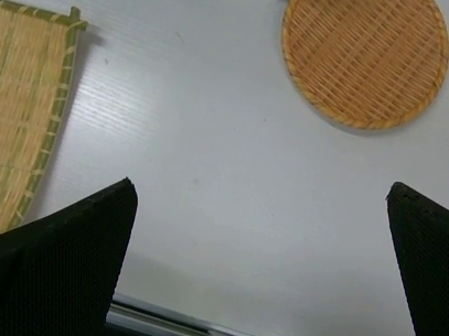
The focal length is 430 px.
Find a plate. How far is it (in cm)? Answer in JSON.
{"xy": [367, 43], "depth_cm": 44.8}
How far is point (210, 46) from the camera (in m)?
0.42
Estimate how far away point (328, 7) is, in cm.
43.7
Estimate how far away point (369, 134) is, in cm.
44.5
